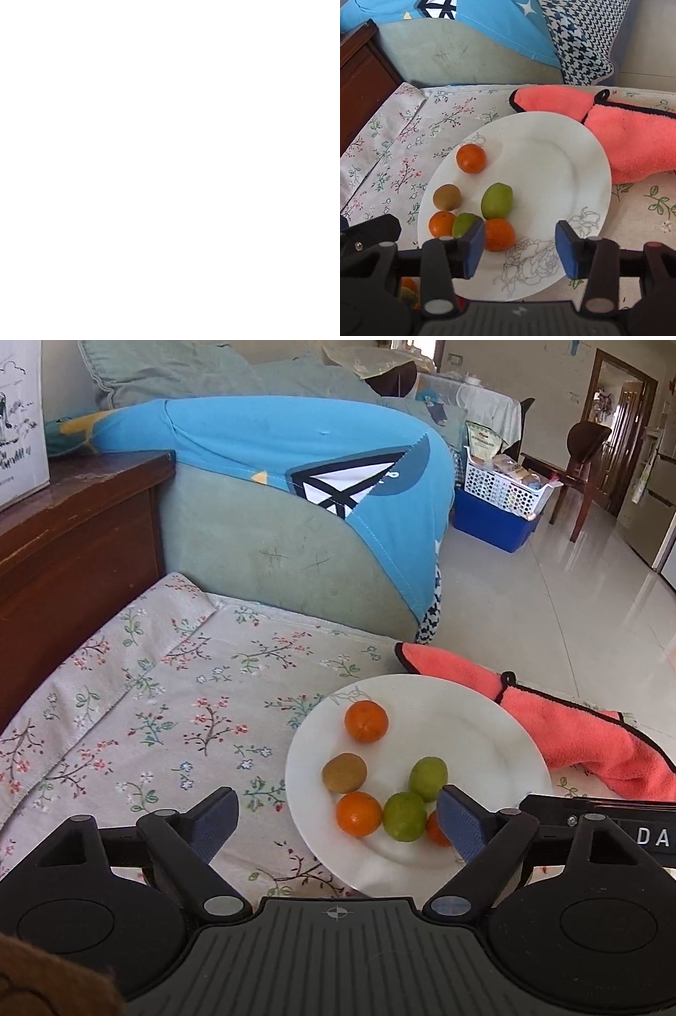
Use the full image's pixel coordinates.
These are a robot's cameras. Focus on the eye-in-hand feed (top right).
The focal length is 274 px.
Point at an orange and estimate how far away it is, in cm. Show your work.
Location: (499, 235)
Edge pixels: (499, 218), (500, 251)
Span in the image = sqrt((500 - 499)^2 + (251 - 218)^2) = 33 px
Physical span ≈ 2.9 cm
Depth = focal length * physical span / span in the image = 274 * 2.9 / 33 = 24.1 cm
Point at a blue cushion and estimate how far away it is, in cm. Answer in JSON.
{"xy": [463, 7], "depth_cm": 31.0}
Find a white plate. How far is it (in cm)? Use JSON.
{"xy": [559, 150], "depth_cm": 27.0}
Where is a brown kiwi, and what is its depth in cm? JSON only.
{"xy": [447, 197], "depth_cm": 27.2}
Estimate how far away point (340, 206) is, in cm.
37.5
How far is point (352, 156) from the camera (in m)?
0.40
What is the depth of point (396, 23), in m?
0.38
